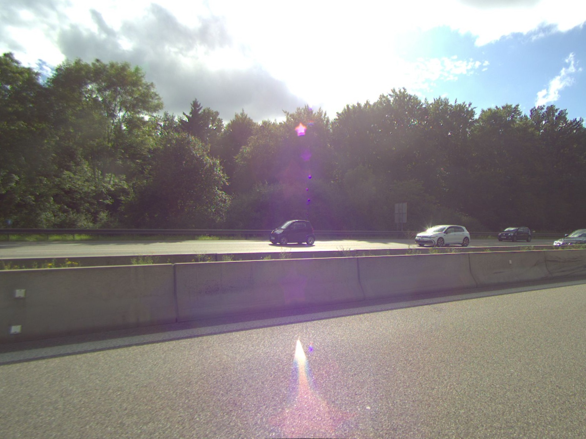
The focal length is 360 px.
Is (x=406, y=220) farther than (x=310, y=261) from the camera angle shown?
Yes

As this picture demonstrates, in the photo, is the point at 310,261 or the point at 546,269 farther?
the point at 546,269

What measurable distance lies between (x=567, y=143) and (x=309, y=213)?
2190 inches

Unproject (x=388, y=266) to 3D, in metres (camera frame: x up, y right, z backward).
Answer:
(-0.96, 2.04, -7.58)

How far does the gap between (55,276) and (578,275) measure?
1290cm

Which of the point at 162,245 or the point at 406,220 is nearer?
the point at 162,245

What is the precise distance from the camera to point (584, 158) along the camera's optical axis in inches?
2746

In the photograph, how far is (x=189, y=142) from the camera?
3284 cm

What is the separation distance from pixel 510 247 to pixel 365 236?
20.4 m

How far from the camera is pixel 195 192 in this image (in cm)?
3159

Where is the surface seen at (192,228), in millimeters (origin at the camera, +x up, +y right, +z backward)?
(-653, -7122, -26041)

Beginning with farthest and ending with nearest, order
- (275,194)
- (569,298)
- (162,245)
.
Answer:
(275,194) → (162,245) → (569,298)

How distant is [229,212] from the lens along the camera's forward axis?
33311 mm

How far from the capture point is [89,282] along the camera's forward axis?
4.98 m

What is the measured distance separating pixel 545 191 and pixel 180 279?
74518 millimetres

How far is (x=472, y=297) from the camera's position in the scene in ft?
23.6

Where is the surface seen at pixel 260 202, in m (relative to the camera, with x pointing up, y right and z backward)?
(1.62, -3.09, -35.10)

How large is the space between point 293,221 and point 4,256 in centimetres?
3266

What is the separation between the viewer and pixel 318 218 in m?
37.8

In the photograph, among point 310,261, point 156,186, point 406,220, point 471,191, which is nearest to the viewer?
point 310,261

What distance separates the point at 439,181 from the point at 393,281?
52.6 m

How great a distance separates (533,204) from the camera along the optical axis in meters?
63.5

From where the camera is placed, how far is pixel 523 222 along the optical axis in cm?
6130
